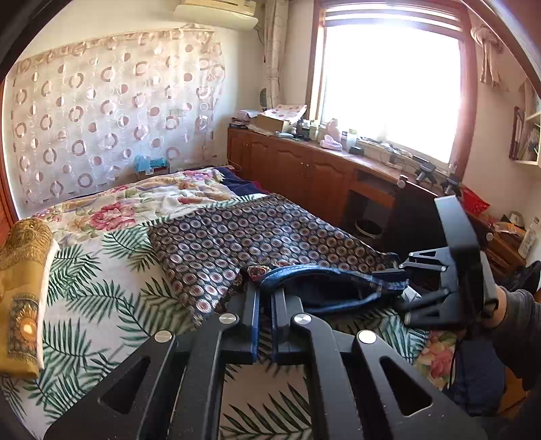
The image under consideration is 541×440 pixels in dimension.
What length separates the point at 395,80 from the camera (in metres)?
1.071

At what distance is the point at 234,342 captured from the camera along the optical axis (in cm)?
7.1

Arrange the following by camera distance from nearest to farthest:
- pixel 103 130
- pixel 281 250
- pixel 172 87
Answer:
pixel 281 250 < pixel 103 130 < pixel 172 87

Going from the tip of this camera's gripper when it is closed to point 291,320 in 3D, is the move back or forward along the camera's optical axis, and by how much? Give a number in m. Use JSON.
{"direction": "back", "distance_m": 0.051}

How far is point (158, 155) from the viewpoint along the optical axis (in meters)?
1.666

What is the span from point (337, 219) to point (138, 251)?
1.301m

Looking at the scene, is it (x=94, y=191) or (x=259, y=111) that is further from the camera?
(x=259, y=111)

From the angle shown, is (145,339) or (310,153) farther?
(310,153)

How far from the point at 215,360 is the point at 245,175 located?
2040 mm

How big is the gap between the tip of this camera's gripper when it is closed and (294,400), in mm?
137

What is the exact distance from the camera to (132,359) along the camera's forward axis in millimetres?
50

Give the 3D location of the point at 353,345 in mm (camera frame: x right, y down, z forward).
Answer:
(33, 44, 65)

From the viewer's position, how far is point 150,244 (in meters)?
0.310

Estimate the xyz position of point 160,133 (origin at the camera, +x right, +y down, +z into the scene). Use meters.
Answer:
(-0.950, -0.849, 1.588)

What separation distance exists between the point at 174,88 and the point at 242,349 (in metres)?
2.035

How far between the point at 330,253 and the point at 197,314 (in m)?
0.205

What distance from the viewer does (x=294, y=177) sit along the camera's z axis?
5.113 feet

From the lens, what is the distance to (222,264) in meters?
0.266

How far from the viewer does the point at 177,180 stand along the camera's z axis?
1.176 m

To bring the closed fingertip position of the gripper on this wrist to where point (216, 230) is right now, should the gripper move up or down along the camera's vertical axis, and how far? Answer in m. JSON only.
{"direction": "up", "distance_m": 0.031}

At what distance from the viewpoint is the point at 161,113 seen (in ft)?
4.891

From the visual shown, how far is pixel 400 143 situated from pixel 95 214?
2025 mm

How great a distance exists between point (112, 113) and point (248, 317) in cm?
195.5

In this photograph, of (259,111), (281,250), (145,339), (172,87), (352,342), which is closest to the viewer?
(352,342)

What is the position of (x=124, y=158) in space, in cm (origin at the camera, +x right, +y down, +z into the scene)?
(-124.9, -61.0, 146.7)

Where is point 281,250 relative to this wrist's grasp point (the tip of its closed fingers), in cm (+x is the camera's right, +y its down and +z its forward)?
(2.3, -0.1, 17.0)

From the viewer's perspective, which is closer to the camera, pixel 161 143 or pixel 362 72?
pixel 362 72
